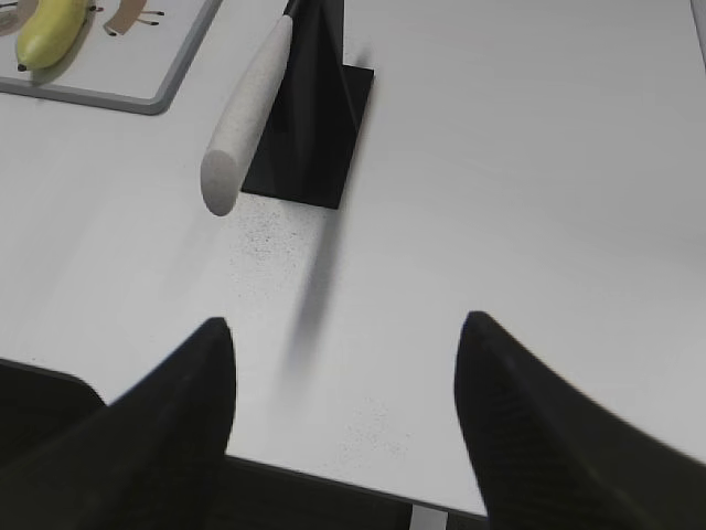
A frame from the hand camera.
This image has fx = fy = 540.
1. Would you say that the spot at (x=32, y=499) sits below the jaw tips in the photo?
yes
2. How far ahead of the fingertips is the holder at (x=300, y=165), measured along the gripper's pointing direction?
about 28.1 cm
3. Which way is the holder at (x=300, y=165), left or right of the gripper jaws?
left
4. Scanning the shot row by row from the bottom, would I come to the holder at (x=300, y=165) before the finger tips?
no
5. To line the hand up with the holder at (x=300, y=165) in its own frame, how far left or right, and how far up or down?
3.1 cm to the left, 3.6 cm down
